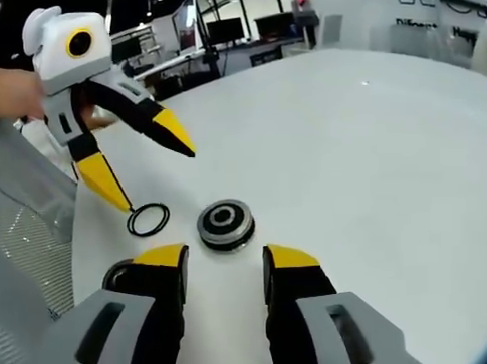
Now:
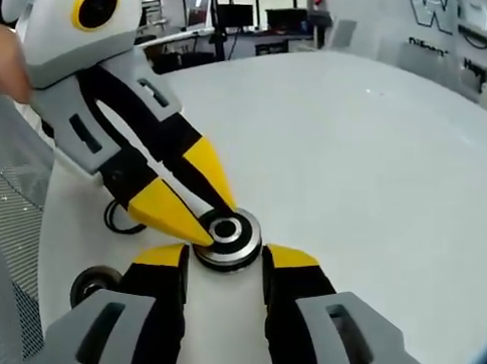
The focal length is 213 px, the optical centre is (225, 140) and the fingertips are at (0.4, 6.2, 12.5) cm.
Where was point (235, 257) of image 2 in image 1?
[231, 235]
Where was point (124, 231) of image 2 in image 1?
[144, 233]
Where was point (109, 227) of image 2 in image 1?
[132, 232]
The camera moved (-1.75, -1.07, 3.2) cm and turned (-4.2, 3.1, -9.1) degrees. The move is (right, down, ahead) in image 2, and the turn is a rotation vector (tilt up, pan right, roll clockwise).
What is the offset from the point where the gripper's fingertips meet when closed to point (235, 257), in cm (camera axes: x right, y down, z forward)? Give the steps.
Match in image 1: (231, 235)
Lens distortion: too large to triangulate
Estimated depth ≈ 10.3 cm
Right of the camera ≈ 0.5 cm
Down from the camera ≈ 6.3 cm
Offset = (right, down, depth) − fingertips = (0.5, 6.3, 10.3) − (0.4, 6.2, 12.5) = (0.1, 0.1, -2.2) cm
Would closing now pinch that exact spot? yes
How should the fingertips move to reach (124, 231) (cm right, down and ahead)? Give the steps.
Match in image 1: (144, 233)
Lens distortion: too large to triangulate
Estimated depth ≈ 13.6 cm
Right of the camera ≈ -7.6 cm
Down from the camera ≈ 6.8 cm
Offset = (right, down, depth) − fingertips = (-7.6, 6.8, 13.6) − (0.4, 6.2, 12.5) = (-8.0, 0.6, 1.1) cm
Would closing now pinch that exact spot? no
